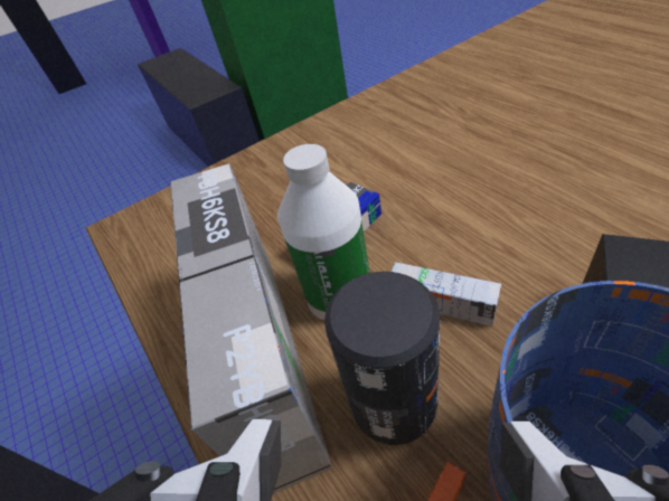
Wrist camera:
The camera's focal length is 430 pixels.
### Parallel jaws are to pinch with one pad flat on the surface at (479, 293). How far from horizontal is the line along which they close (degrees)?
90 degrees.

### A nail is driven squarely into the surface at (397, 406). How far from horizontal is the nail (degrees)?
0 degrees.

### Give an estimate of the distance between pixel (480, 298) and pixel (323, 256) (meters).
0.13 m.

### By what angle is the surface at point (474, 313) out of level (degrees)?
90 degrees.

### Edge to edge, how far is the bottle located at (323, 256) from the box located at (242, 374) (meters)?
0.02 m.

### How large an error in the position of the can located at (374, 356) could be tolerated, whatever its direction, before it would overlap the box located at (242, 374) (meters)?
0.03 m.

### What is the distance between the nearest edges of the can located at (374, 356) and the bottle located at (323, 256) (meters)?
0.05 m.

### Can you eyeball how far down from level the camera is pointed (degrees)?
45 degrees.

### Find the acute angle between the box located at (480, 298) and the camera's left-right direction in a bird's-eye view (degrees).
24 degrees.

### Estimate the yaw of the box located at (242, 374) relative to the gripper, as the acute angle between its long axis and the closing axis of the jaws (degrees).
70 degrees.

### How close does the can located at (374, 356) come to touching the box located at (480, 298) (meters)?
0.06 m.

